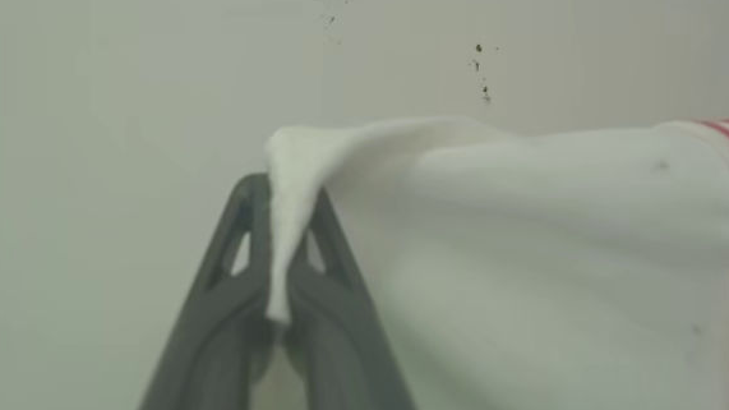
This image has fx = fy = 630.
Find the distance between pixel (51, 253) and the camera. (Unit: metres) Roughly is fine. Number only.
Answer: 0.35
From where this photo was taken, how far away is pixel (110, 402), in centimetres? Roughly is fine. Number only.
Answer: 35
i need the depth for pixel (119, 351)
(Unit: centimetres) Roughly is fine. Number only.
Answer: 35
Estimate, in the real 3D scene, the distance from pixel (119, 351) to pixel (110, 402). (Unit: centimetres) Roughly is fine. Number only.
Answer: 3
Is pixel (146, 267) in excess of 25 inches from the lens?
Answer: nope
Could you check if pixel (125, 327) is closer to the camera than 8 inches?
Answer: nope
